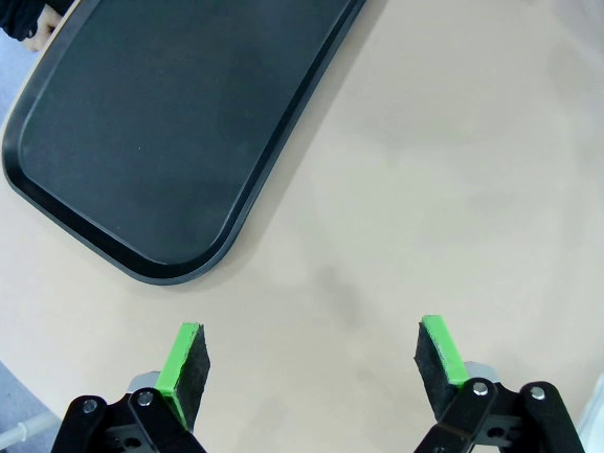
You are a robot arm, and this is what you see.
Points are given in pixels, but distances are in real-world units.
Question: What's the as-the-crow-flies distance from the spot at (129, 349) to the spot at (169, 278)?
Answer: Roughly 72 mm.

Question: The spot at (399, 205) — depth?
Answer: Roughly 250 mm.

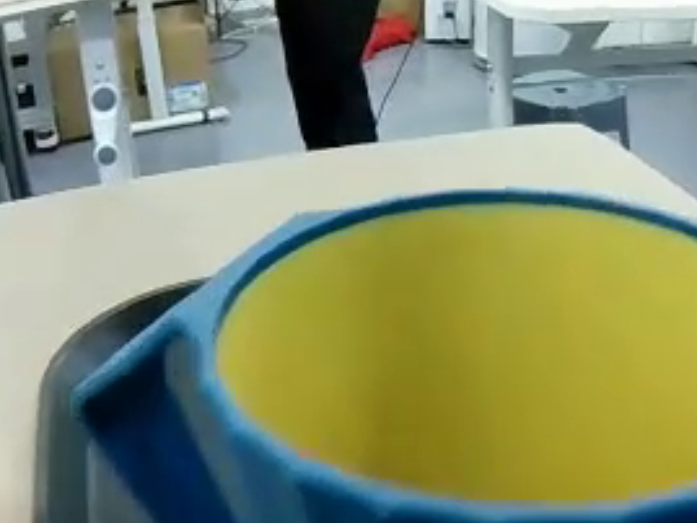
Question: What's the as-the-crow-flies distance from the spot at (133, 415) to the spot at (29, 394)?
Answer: Roughly 214 mm.

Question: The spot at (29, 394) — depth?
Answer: Roughly 324 mm.

